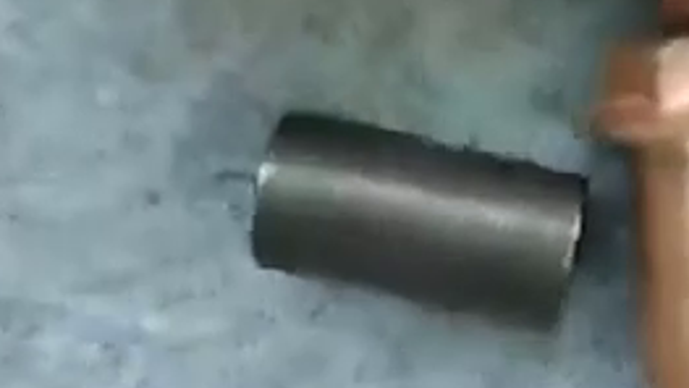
To reach the copper bolt at (682, 352), does the lone sleeve at (420, 216) need to go left or right, judging by the image?
right
Relative to the lone sleeve at (420, 216), is the copper bolt at (682, 352) up or down in the image?
down
